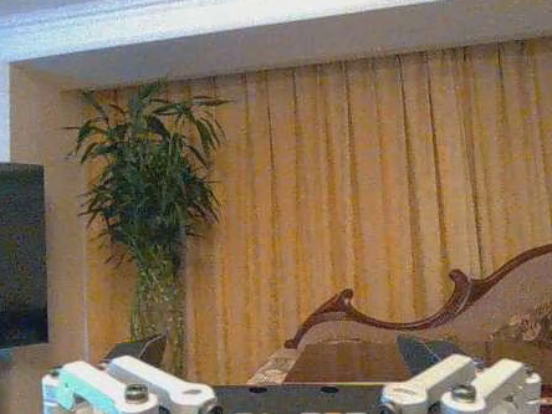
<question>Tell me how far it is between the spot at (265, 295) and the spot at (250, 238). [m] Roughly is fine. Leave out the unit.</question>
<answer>0.4</answer>
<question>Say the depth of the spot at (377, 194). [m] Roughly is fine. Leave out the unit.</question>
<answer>3.1</answer>
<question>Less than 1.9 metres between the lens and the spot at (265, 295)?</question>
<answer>no</answer>
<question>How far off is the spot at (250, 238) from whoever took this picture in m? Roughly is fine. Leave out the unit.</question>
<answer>3.2</answer>
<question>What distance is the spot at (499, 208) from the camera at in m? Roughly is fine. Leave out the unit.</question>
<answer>3.0</answer>
